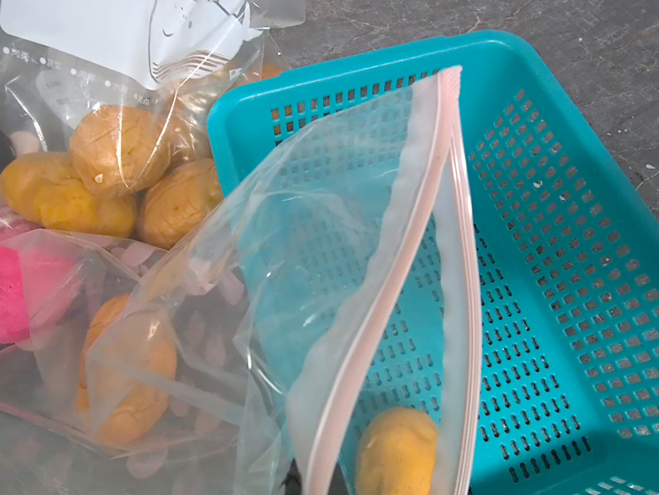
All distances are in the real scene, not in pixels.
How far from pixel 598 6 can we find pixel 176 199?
1.882 feet

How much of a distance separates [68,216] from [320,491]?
0.277 metres

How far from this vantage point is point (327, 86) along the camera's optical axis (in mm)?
305

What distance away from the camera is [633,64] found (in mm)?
484

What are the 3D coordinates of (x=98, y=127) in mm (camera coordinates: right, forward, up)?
(-148, 251, 71)

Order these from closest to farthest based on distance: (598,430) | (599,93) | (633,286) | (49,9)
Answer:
(49,9) → (633,286) → (598,430) → (599,93)

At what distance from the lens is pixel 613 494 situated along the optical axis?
0.255m

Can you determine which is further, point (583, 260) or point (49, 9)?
point (583, 260)

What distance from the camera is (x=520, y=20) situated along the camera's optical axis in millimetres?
510

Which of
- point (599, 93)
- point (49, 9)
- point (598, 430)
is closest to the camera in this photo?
point (49, 9)

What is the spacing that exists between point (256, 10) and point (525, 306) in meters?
0.297

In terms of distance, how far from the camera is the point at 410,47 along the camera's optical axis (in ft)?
1.061

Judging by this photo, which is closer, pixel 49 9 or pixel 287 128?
pixel 49 9

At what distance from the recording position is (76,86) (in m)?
0.243

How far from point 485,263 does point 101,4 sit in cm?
33.4

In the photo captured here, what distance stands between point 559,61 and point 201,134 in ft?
1.395

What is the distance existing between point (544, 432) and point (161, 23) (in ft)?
1.245

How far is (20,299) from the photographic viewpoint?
0.274m

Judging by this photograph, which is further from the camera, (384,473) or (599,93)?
(599,93)

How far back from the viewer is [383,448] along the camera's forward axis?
0.788ft

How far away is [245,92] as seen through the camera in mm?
288

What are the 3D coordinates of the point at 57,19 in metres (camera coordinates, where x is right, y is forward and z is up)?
(-0.159, 0.230, 0.124)

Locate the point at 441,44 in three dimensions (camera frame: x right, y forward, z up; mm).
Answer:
(89, 324, 150)
